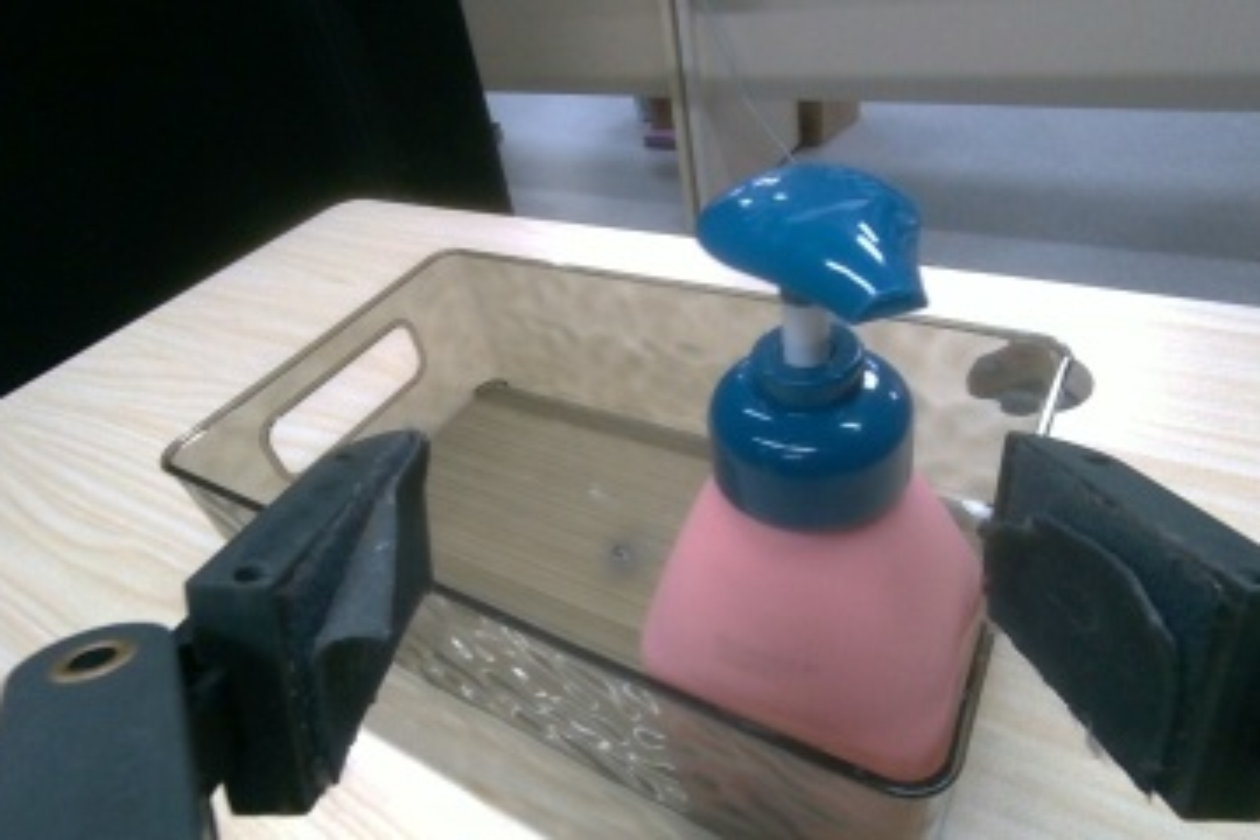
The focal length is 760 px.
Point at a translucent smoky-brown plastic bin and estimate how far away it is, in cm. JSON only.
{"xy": [547, 362], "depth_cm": 36.2}
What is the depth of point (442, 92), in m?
1.33
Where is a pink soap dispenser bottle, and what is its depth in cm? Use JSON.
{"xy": [813, 617], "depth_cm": 14.1}
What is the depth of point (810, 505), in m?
0.14
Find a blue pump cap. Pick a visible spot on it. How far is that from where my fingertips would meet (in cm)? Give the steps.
Where the fingertips would meet: at (696, 464), depth ~ 11.2 cm
Blue pump cap: at (813, 225), depth ~ 10.5 cm
Forward = object depth - fingertip depth = 10.5 - 11.2 = -0.7 cm
Right of the fingertips ~ 1.6 cm
Down from the fingertips ~ -3.3 cm
Total distance = sqrt(forward**2 + right**2 + down**2) = sqrt((-0.7)**2 + 1.6**2 + (-3.3)**2) = 3.7 cm
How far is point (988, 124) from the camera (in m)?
2.10
